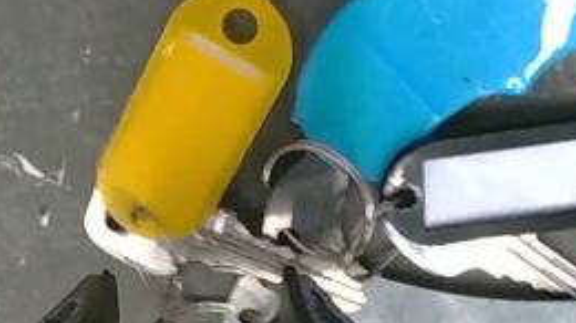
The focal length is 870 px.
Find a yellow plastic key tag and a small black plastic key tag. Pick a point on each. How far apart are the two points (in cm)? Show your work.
Yellow plastic key tag: at (222, 60), depth ≈ 14.6 cm
Small black plastic key tag: at (566, 175), depth ≈ 14.9 cm
Offset in the image plane ≈ 6.2 cm
Depth offset = 14.9 - 14.6 = 0.3 cm
Distance = sqrt(offset in the image plane^2 + depth offset^2) = sqrt(6.2^2 + 0.3^2) = 6.2 cm
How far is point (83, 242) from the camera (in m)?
0.17
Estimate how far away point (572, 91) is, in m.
0.15
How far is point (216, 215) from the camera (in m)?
0.16
